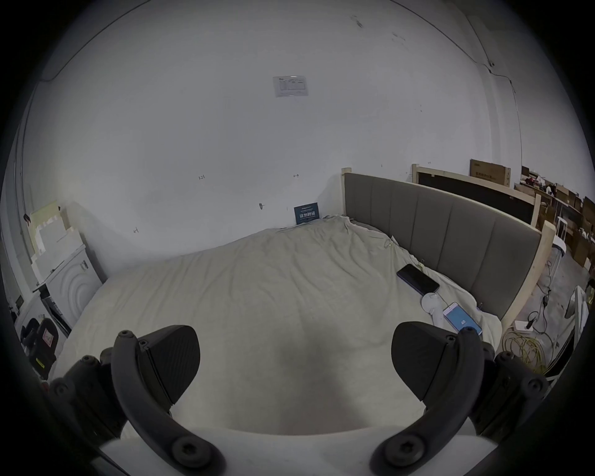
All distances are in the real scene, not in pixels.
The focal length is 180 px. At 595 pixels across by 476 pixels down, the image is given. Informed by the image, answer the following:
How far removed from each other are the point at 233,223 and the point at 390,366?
114.5cm

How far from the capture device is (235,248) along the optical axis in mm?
1035

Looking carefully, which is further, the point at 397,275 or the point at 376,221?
the point at 376,221

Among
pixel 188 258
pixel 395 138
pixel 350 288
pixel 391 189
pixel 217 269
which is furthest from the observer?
pixel 395 138

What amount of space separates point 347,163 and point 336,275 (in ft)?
2.992

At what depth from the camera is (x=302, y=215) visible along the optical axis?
1.268 metres

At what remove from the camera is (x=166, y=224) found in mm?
1008

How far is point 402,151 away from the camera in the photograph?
4.195 feet

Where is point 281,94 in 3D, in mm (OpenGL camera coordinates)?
(-106, 940, -898)

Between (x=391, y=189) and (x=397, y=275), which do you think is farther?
(x=391, y=189)

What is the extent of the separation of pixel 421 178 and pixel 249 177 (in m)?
1.528

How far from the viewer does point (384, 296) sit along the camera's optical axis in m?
0.523

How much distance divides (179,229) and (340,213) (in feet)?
3.939

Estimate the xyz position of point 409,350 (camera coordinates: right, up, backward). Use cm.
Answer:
(5.7, -5.7, -6.5)

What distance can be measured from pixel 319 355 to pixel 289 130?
3.915ft

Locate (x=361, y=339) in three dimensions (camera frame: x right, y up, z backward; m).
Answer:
(0.176, -0.278, -0.414)

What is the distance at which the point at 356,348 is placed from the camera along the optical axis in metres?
0.392

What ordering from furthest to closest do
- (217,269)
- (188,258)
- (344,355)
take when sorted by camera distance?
1. (188,258)
2. (217,269)
3. (344,355)

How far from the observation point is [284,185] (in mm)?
1153

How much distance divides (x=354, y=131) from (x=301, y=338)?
133.2 cm

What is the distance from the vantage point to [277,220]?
123.6cm

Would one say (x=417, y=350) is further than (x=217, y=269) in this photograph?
No

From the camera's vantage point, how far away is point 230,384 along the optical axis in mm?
330
